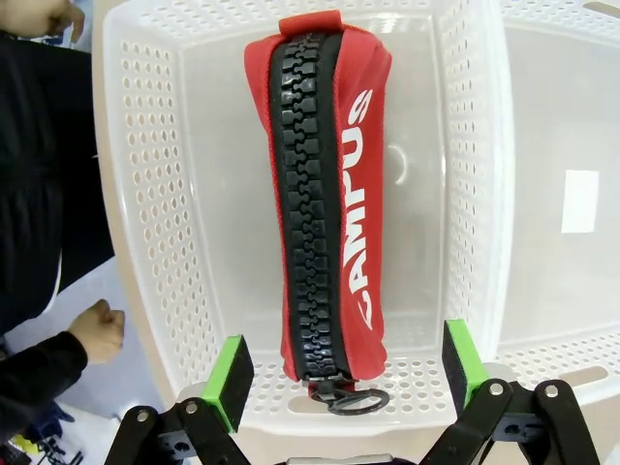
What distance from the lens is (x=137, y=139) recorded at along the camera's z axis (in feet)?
0.63

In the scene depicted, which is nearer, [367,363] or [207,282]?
[367,363]

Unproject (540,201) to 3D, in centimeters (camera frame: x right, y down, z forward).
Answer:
(17.2, -2.7, 22.5)

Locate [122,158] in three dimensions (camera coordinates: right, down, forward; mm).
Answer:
(-110, -46, 181)

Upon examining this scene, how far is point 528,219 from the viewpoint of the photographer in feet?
0.75

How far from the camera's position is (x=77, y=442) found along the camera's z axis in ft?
6.69

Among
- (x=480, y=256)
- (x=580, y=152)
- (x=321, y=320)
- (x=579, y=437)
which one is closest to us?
(x=579, y=437)

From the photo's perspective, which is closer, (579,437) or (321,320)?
(579,437)

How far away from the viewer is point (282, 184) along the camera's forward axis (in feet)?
0.47

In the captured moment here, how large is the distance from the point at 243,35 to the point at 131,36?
0.08 metres

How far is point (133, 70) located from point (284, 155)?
4.98 inches

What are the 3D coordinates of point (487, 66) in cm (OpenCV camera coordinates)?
(8.7, -8.4, 14.4)

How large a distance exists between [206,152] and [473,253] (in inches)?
7.60

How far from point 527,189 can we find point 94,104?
1.157ft

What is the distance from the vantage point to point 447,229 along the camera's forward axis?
240mm

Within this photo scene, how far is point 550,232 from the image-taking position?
23.0 cm

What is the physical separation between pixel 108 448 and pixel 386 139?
111.71 inches

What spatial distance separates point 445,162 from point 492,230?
7.7 cm

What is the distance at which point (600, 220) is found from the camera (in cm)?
22.0

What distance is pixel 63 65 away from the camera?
328 millimetres

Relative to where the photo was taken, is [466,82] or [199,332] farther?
[199,332]

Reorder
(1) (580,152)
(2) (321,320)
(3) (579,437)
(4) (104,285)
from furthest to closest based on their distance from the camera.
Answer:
1. (4) (104,285)
2. (1) (580,152)
3. (2) (321,320)
4. (3) (579,437)

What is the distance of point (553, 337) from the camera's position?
253 millimetres
